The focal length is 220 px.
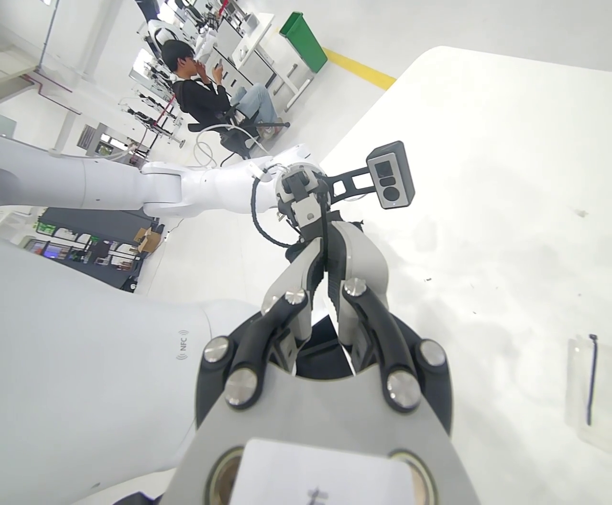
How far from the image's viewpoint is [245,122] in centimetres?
206.0

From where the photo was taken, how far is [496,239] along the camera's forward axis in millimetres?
328

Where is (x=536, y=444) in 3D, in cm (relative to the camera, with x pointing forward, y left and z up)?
(23.8, -23.9, -23.5)

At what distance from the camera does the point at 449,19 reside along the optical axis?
57.11 inches

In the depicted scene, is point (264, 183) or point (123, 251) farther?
point (123, 251)

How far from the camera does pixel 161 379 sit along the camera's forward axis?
0.825 ft

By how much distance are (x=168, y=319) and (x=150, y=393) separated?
8.8 cm

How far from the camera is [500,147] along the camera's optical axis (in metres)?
0.369

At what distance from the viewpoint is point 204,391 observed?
6.2cm

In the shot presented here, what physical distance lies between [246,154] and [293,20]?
4.394ft

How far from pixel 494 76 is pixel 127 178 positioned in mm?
720

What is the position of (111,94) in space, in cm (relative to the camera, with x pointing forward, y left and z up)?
(453.8, 453.3, 300.1)

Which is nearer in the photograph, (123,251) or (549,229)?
(549,229)

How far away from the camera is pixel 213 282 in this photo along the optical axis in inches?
87.44

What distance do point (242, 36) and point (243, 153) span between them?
145.5 cm

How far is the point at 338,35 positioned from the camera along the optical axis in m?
2.329

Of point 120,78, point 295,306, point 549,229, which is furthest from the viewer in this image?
point 120,78
